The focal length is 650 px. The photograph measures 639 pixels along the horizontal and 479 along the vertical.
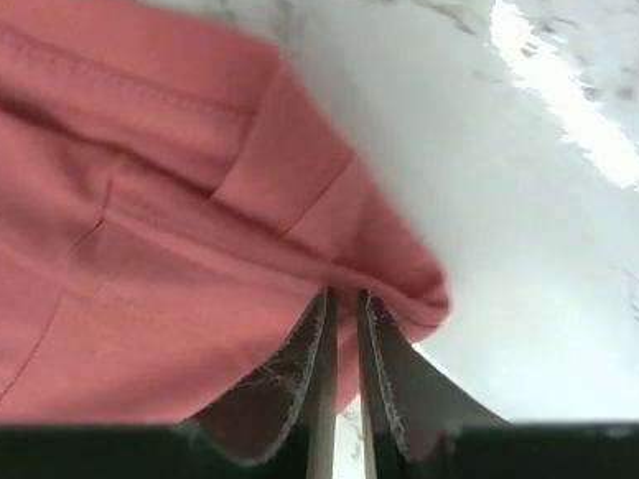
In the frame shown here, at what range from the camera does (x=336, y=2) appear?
139mm

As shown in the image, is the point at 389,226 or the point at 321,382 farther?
the point at 389,226

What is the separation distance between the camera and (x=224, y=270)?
166 mm

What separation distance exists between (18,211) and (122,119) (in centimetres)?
4.0

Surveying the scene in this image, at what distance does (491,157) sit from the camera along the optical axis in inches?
5.76

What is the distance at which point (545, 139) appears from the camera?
0.469 feet

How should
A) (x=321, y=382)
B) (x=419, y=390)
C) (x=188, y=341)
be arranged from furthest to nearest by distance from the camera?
1. (x=188, y=341)
2. (x=321, y=382)
3. (x=419, y=390)

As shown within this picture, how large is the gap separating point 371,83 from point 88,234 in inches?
3.22

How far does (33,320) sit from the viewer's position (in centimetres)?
18.1

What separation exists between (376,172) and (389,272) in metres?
0.026

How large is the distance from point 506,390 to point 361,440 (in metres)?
0.042

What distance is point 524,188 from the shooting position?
148 millimetres

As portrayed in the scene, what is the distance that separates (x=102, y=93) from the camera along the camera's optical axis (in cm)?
15.3

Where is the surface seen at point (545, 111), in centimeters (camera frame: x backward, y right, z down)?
(-14.1, 5.1, -2.9)

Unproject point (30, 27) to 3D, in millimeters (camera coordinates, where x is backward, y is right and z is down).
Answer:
(-151, -67, -49)

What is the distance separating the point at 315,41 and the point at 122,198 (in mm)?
61

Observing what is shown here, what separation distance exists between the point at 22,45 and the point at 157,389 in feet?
0.321

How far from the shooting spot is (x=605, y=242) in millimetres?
149

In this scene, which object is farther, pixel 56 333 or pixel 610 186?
pixel 56 333

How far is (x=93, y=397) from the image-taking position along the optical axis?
0.190 meters

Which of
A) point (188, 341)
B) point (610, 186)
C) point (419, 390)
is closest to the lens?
point (419, 390)

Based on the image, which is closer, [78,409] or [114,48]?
[114,48]

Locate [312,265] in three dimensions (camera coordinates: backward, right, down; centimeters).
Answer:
(-16.2, -0.2, 0.6)
